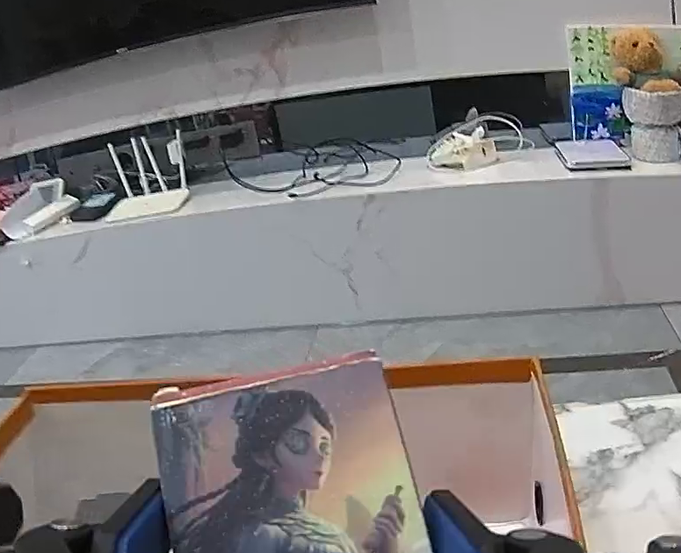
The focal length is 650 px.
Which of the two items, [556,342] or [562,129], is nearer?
[556,342]

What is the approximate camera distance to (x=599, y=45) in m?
1.372

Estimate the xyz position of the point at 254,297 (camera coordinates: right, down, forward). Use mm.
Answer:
(-196, 46, 1498)

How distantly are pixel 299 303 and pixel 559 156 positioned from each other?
2.226 feet

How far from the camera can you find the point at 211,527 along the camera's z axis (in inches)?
4.55

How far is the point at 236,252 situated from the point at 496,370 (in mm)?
1189

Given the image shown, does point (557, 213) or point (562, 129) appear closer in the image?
point (557, 213)

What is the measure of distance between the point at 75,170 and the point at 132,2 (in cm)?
52.2

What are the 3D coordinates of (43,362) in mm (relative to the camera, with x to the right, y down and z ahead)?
(-760, 211, 1561)

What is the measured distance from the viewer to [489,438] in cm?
33.0

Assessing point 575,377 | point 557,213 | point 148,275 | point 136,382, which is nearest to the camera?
point 136,382

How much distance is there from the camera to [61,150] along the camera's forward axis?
169.8cm

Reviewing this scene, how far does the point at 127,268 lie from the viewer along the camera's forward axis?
151.2cm

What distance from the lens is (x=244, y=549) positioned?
11.3cm

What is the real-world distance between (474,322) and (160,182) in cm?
83.2

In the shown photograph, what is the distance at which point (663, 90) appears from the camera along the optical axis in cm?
127.0

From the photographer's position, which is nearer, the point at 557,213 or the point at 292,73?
the point at 557,213

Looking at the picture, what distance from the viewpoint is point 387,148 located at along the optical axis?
1.597 meters

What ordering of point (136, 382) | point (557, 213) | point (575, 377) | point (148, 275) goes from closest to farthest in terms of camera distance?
point (136, 382), point (575, 377), point (557, 213), point (148, 275)

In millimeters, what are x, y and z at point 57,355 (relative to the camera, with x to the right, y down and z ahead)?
(-730, 196, 1589)

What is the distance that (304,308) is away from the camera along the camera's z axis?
1.493 m

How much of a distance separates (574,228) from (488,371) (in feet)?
3.638

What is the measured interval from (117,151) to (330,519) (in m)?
1.645
